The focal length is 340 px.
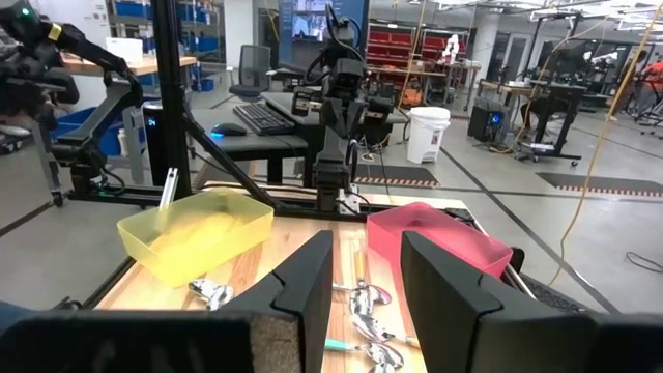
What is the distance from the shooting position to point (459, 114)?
18.509ft

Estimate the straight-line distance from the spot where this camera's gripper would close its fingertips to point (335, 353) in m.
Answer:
0.435

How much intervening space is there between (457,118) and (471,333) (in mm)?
6127

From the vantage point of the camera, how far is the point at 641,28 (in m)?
4.391

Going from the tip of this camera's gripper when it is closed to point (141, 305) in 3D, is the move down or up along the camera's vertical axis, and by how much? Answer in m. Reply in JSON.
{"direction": "down", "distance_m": 0.168}

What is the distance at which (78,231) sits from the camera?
1972 millimetres

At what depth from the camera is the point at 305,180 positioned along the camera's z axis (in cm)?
123.0

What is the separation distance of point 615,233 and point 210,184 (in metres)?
3.223

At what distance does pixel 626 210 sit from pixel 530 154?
1335 mm

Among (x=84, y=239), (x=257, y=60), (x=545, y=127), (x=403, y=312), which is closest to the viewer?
(x=403, y=312)

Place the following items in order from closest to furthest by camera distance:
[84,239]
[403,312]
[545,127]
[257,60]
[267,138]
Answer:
[403,312], [267,138], [84,239], [257,60], [545,127]

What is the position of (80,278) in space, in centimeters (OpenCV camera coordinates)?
(-125.8, 44.3, 163.1)

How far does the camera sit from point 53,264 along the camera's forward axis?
5.566 ft

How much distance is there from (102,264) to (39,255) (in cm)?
33.0

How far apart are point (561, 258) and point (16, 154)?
170.71 inches

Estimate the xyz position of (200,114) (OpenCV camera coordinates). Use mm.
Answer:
(-556, -301, 1371)

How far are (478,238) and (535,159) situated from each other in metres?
4.265

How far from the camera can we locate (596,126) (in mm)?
5460

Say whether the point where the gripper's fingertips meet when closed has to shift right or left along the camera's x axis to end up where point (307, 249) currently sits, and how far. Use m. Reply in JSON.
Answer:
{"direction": "left", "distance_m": 0.018}

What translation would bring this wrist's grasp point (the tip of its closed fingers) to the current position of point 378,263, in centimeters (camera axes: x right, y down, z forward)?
(7.7, 13.8, 58.4)

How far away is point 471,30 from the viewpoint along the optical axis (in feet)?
16.746

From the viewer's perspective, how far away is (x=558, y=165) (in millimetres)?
4291

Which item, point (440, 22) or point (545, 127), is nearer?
point (545, 127)

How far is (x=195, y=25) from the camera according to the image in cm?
480.4

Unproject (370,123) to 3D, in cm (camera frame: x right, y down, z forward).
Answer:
(6.8, -12.8, 67.3)

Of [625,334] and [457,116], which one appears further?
[457,116]

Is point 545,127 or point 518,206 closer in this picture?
point 518,206
